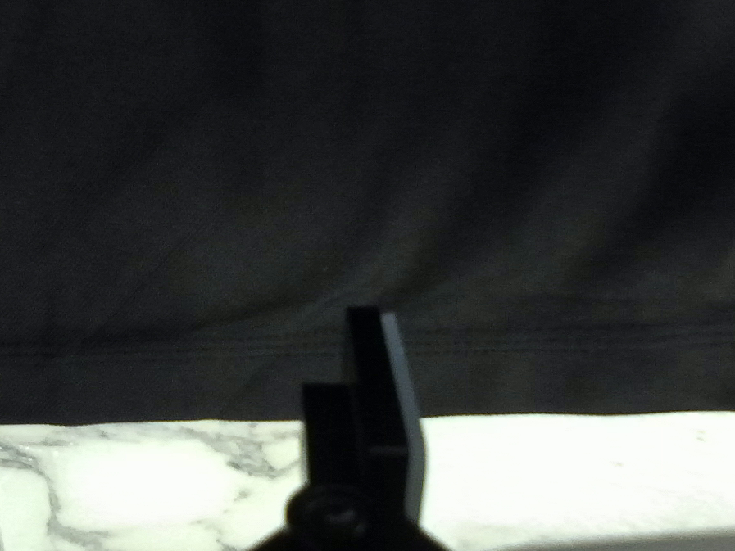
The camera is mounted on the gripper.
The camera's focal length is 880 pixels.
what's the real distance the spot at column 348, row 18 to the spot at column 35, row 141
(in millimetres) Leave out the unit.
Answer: 77
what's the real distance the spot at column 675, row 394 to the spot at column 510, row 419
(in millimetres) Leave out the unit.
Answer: 38
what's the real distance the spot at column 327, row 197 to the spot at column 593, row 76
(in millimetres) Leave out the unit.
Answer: 60
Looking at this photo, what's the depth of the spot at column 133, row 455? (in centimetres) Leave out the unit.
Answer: 24.2
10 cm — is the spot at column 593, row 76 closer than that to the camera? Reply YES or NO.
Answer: NO
